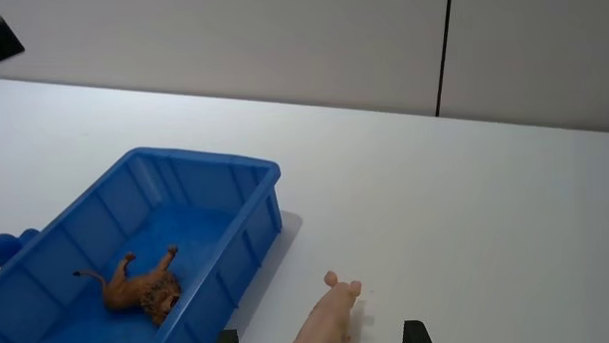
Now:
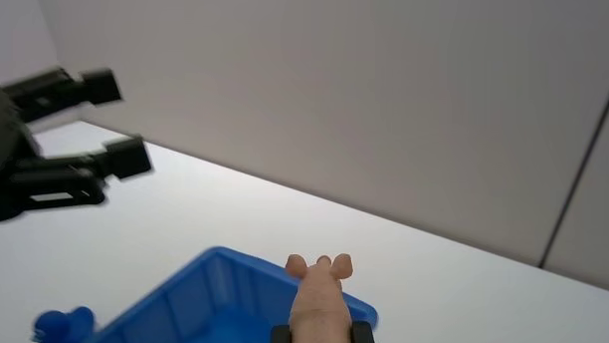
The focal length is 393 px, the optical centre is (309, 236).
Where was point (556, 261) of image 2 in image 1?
[446, 107]
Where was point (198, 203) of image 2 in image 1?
[122, 129]
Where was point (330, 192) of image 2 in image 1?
[245, 93]
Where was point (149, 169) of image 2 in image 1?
[24, 50]
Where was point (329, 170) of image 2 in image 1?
[237, 70]
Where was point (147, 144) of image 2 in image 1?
[59, 86]
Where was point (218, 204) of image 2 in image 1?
[141, 126]
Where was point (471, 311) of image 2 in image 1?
[374, 162]
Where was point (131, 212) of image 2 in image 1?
[59, 151]
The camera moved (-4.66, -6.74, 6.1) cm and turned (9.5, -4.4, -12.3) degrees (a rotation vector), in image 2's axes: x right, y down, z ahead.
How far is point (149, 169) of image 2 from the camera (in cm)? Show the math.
Same point in image 1: (24, 50)
Lens distortion: small
Corrected for the turn = (24, 50) rotated by (-9.5, 4.4, 12.3) degrees = (119, 85)
Parallax in y = 85 - 169 = -84 px
Pixels from centre = 85 - 236 = -151 px
Depth = (focal length * move down - pixels from centre * move ahead) / parallax = (393 * (-6.74) - (-151) * 6.1) / (-84) = (-2648.82 - (-921.1)) / (-84) = -1727.72 / (-84) = 20.6 cm
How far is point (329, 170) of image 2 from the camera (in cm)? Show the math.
Same point in image 1: (237, 70)
Lens distortion: small
Corrected for the turn = (237, 70) rotated by (-9.5, 4.4, 12.3) degrees = (299, 135)
Parallax in y = 135 - 170 = -35 px
Pixels from centre = 135 - 236 = -101 px
Depth = (focal length * move down - pixels from centre * move ahead) / parallax = (393 * (-6.74) - (-101) * 6.1) / (-35) = (-2648.82 - (-616.1)) / (-35) = -2032.72 / (-35) = 58.1 cm
